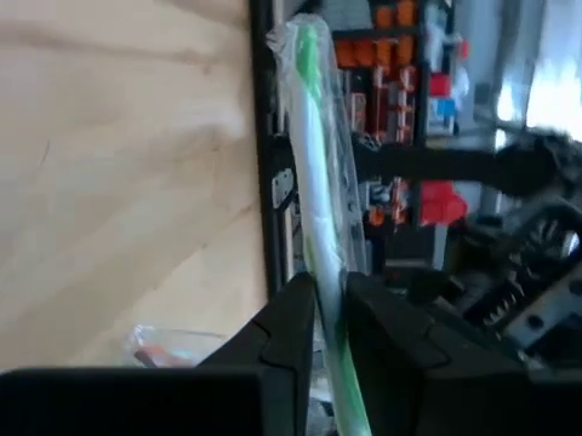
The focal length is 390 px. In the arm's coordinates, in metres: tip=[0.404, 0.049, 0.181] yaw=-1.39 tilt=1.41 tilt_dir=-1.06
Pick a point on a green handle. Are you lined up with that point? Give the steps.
Green handle: at (324, 291)
Where the gripper would land if lowered straight down: left of the image
Error right in the image ≈ -0.008 m (measured in the arm's xy plane; from this camera angle, the point appears right of the landing spot)
Error up in the image ≈ -0.001 m
Image right, in the arm's axes = (cos(yaw), sin(yaw)) = (cos(-1.39), sin(-1.39)) = (0.180, -0.984)
Image up, in the arm's axes = (-sin(yaw), cos(yaw)) = (0.984, 0.180)
Move = error right × image right + error up × image up = -0.008 × (0.180, -0.984) + (-0.001) × (0.984, 0.180) = (-0.002, 0.008) m
New position = tip + move = (0.404, 0.049) + (-0.002, 0.008) = (0.402, 0.057) m
Length of the move = √((-0.002)² + 0.008²) = 0.008 m
Lined up (within 0.02 m)? 0.008 < 0.02, so yes
